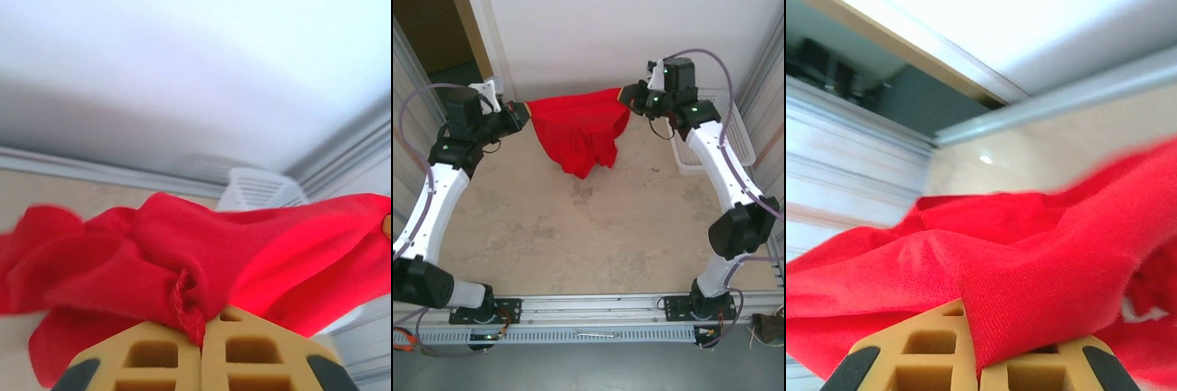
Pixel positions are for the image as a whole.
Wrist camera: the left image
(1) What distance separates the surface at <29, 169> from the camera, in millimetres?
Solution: That's 527 mm.
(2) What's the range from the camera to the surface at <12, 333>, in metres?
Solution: Estimated at 0.386 m.
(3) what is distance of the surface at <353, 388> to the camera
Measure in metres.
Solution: It's 0.054 m away.
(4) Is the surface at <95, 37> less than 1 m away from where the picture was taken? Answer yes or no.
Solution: yes
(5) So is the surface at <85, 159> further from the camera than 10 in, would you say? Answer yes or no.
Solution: yes
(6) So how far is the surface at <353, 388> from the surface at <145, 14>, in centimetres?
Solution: Roughly 50.0 cm in a straight line.
